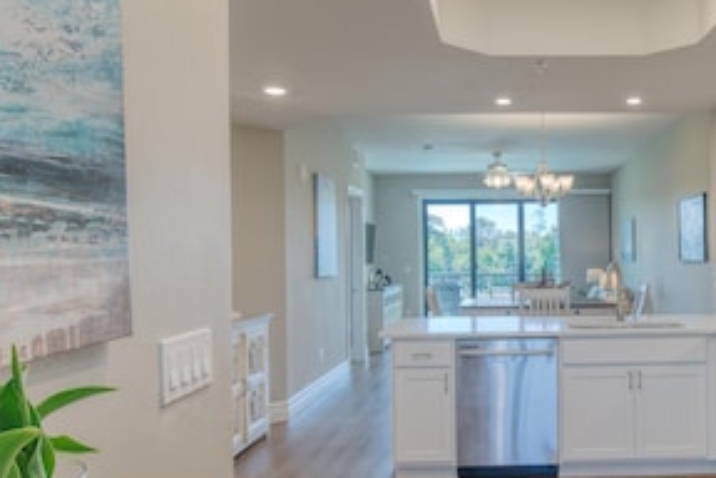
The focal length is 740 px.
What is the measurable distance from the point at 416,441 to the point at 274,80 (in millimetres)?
2306

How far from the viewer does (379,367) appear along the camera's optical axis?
8779 mm

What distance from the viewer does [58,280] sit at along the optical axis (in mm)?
1131

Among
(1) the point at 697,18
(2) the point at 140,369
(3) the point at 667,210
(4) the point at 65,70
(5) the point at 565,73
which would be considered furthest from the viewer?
(3) the point at 667,210

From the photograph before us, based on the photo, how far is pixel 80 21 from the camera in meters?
1.21

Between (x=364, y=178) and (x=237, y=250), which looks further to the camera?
(x=364, y=178)

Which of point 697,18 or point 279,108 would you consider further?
point 279,108

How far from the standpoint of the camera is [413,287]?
11594 mm

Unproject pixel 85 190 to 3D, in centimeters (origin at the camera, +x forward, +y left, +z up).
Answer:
(120, 38, 7)

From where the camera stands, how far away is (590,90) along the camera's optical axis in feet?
15.0

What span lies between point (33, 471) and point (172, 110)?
0.96 metres

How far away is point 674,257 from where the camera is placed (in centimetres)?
657

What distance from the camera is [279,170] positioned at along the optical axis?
6230 millimetres

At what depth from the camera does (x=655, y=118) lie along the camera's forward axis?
6.49 meters

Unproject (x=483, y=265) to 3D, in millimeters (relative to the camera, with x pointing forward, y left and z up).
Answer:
(11734, -2050, -421)

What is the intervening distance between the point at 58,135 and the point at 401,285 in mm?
10458

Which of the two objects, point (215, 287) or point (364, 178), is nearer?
point (215, 287)

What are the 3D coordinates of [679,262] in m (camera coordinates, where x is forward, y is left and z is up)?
(6.35, -2.95, -0.21)

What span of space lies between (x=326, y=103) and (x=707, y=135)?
9.57 ft

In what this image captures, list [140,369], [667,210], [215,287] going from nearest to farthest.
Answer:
1. [140,369]
2. [215,287]
3. [667,210]

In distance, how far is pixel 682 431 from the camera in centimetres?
391

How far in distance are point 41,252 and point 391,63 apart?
3.30 metres

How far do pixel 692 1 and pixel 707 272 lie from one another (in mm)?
2684
